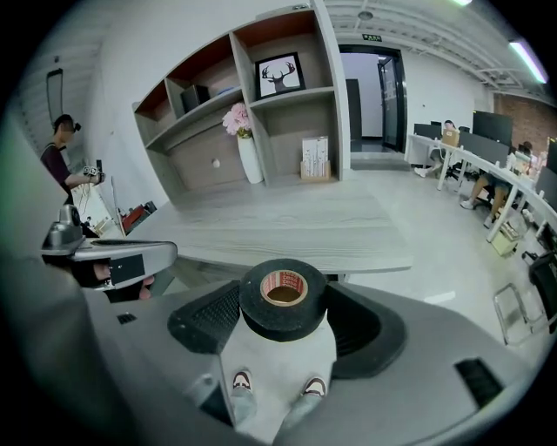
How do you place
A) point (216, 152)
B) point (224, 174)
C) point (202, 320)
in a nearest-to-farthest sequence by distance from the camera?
point (202, 320), point (216, 152), point (224, 174)

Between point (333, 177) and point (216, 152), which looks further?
point (216, 152)

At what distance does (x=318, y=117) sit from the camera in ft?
1.29

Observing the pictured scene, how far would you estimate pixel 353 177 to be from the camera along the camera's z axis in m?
0.41

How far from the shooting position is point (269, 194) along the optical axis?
406 mm

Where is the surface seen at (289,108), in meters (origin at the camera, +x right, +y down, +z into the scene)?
(0.027, -0.401, 0.394)

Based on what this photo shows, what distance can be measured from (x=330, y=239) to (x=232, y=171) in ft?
1.87

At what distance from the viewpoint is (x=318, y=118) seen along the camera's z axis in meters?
0.40

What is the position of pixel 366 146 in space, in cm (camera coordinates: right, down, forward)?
(220.9, -188.2, 282.1)

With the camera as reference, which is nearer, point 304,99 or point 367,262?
point 367,262

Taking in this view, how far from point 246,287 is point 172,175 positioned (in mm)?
869

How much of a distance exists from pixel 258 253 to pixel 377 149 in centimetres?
380.8

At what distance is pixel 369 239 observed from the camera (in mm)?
193

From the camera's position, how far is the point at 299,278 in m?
0.10

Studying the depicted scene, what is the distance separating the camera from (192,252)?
0.25 meters

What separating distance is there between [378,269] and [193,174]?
868 mm

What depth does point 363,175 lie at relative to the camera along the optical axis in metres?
2.07
